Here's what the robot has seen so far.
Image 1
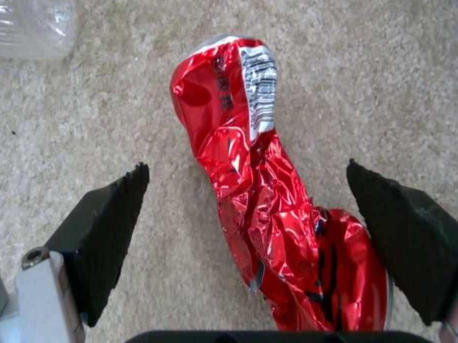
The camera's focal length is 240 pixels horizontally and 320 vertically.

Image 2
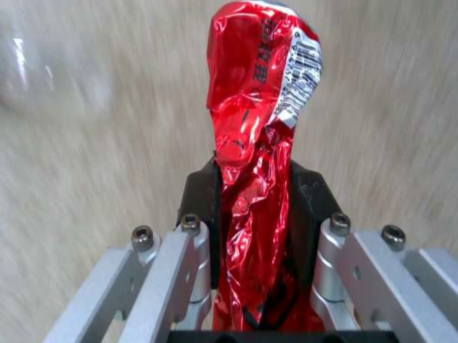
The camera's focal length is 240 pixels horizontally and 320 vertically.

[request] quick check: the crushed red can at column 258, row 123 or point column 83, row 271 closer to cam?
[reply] The crushed red can at column 258, row 123 is the nearer one.
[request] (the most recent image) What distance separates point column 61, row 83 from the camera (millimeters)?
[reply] Point column 61, row 83 sits about 228 millimetres away.
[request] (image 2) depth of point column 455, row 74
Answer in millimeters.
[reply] The camera is 223 millimetres from point column 455, row 74.
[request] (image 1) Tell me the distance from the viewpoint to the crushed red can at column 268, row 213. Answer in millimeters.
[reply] Maybe 101 millimetres.
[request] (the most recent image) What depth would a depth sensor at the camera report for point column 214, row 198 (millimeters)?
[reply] Close to 97 millimetres.
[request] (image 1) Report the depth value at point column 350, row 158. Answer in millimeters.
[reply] Maybe 151 millimetres.
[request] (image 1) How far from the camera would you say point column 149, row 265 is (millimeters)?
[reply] The depth is 146 millimetres.
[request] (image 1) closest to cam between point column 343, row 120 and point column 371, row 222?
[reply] Going with point column 371, row 222.
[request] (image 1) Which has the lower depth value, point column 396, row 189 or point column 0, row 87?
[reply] Point column 396, row 189 is closer to the camera.
